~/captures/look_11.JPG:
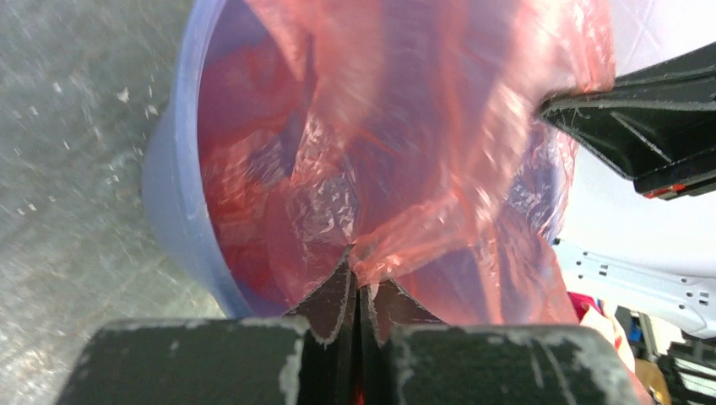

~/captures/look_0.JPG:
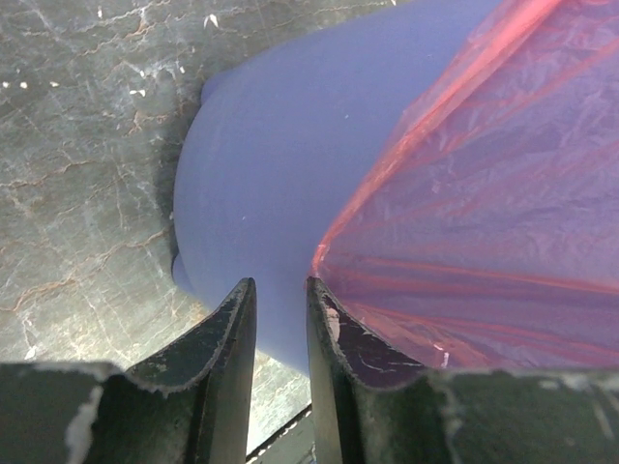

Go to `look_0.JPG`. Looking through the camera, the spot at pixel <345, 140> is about 14.5 cm away.
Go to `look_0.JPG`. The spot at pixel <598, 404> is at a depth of 3.3 cm.
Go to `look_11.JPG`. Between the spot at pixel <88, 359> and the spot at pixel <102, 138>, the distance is 35.7 cm.
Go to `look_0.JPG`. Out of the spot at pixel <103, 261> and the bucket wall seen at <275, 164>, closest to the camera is the bucket wall seen at <275, 164>.
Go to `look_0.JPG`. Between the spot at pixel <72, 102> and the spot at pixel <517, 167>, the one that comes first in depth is the spot at pixel <517, 167>.
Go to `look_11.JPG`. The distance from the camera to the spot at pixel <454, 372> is 3.1 cm.
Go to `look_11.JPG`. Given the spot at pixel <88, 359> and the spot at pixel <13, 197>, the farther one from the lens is the spot at pixel <13, 197>.
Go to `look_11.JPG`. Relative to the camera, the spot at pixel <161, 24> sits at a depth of 34.9 cm.
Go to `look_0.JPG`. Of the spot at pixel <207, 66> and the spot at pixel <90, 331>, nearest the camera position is the spot at pixel <90, 331>.
